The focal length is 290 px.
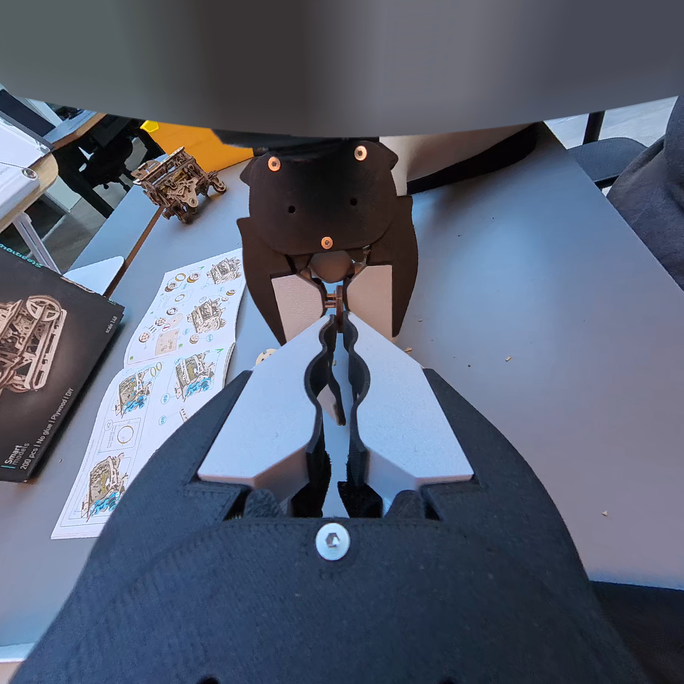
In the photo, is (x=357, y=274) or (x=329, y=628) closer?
(x=329, y=628)

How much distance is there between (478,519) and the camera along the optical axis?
57 millimetres

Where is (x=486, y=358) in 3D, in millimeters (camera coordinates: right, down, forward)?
(97, 11, 193)

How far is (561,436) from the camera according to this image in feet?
0.52

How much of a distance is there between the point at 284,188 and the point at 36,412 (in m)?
0.33

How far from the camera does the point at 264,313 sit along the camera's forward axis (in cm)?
15.8

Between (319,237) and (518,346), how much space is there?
0.15 metres

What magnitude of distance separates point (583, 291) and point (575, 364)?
0.191ft

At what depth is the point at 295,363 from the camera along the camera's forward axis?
9.9 centimetres

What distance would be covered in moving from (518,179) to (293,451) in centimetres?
32.7

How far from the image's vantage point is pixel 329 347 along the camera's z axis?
12.7cm

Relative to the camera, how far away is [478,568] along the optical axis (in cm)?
4.7

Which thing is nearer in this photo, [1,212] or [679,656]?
[679,656]

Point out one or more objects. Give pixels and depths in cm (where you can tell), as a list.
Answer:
- built wooden model [177, 185]: 43.0 cm
- open instruction booklet [174, 370]: 27.9 cm
- loose wooden disc [265, 356]
- black box [44, 362]: 28.4 cm

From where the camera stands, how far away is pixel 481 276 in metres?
0.23

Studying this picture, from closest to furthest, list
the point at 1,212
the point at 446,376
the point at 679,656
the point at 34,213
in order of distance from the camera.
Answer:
the point at 679,656 → the point at 446,376 → the point at 1,212 → the point at 34,213

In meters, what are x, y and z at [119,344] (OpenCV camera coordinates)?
(-0.265, 0.003, 0.341)

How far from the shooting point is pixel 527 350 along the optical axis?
0.614 feet
